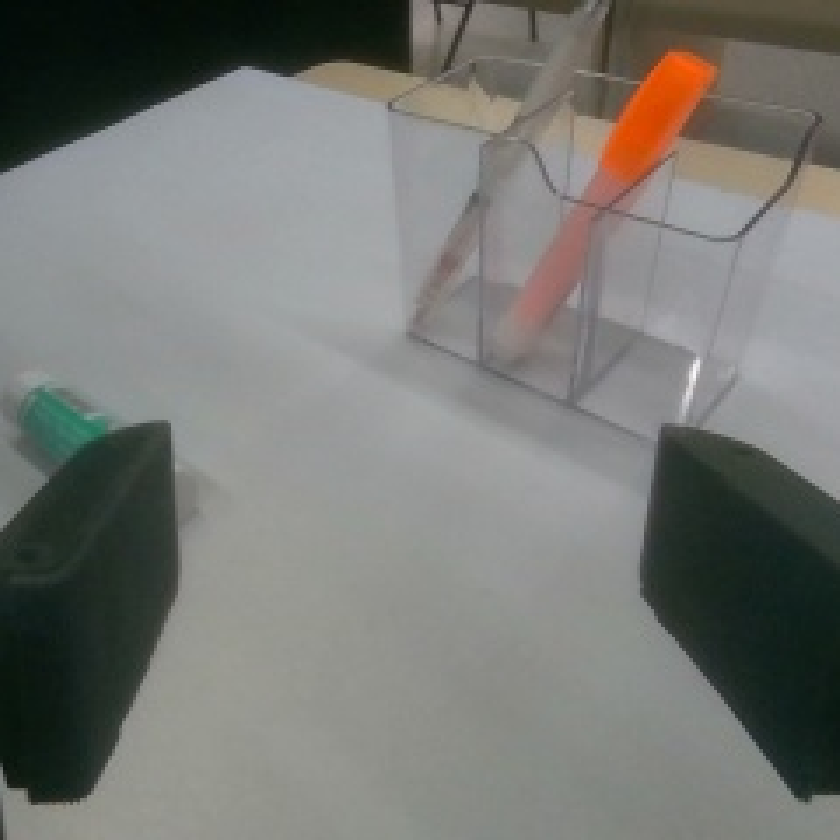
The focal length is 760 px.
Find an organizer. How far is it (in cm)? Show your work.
Position in the image: (638, 348)
Opposite edges: (555, 396), (610, 78)
Apparent span = sqrt((610 - 555)^2 + (396 - 78)^2) = 323 px
True span: about 11.6 cm
Depth = focal length * true span / apparent span = 760 * 11.6 / 323 = 27.3 cm
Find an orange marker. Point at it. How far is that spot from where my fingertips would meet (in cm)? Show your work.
Where the fingertips would meet: pixel (402, 464), depth: about 11.2 cm
Orange marker: pixel (666, 99), depth: about 24.1 cm
Forward = object depth - fingertip depth = 24.1 - 11.2 = 12.9 cm
Right of the fingertips: about 9.4 cm
Down from the fingertips: about -10.8 cm
Total distance = sqrt(forward^2 + right^2 + down^2) = sqrt(12.9^2 + 9.4^2 + (-10.8)^2) = 19.3 cm
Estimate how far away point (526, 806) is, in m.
0.190
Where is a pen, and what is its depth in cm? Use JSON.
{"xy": [572, 50], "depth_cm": 26.6}
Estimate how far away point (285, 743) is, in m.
0.209
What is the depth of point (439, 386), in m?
0.310
